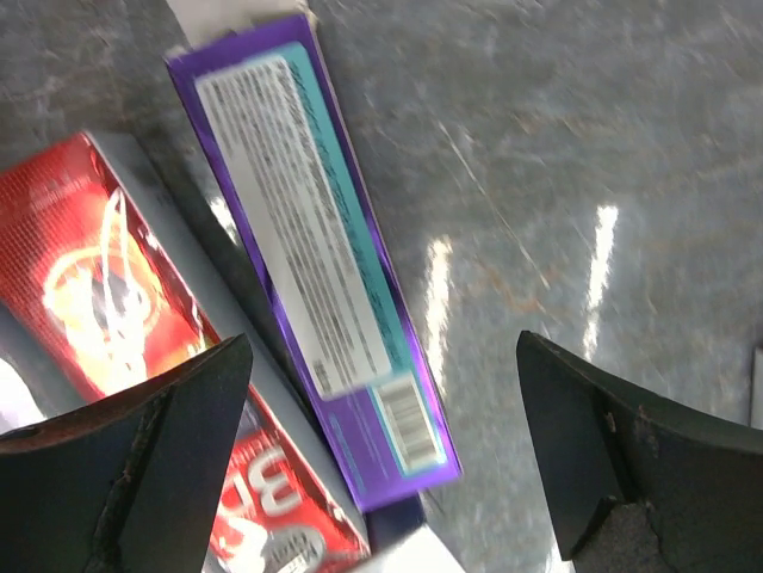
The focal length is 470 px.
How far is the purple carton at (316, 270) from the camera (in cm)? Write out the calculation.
True size ≈ 18.5 cm
Opposite edges: (237, 32), (393, 501)
Size in the image = √((393 − 237)² + (501 − 32)²) = 494 px
Depth = focal length × true size / size in the image = 470 × 18.5 / 494 = 17.6 cm
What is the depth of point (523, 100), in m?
0.203
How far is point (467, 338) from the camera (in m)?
0.227
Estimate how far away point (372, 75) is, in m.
0.191
